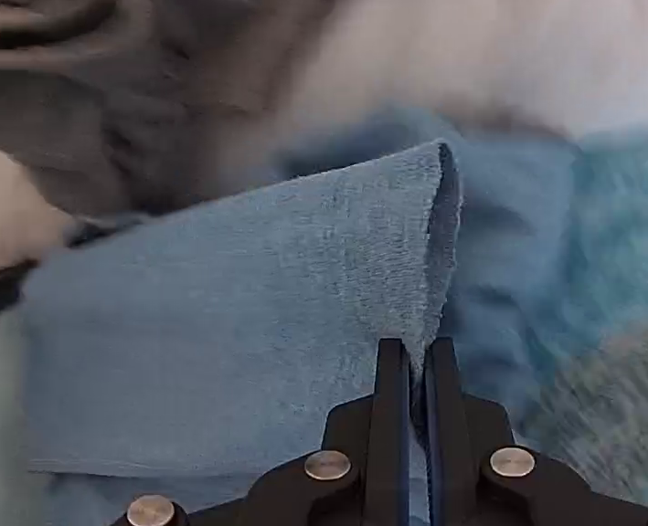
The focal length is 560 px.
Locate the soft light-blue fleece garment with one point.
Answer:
(245, 312)

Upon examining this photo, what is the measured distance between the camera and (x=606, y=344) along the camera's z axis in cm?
14.6

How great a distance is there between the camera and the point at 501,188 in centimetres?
15.7

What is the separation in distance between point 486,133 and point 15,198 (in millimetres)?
329

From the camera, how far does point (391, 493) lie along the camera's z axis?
79mm

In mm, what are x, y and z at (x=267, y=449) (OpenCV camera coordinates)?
(-19, 59, 172)

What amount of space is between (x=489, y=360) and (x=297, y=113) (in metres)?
0.108

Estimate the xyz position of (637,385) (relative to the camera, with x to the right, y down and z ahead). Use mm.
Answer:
(85, 36, 137)

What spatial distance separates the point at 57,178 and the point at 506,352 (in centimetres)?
17.2

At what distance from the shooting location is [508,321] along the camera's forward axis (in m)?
0.158

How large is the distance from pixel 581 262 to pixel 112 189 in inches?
6.66

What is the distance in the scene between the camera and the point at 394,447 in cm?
8.9

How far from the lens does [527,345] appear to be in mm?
158

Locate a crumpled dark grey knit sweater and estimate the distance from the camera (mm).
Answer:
(154, 20), 163 mm

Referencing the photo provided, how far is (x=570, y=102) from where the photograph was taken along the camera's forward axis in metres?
0.156

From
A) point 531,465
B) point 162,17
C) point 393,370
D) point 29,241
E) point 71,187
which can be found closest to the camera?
point 531,465

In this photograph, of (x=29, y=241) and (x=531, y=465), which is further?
(x=29, y=241)

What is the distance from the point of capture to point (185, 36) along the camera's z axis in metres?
0.180

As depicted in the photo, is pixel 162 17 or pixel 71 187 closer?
pixel 162 17
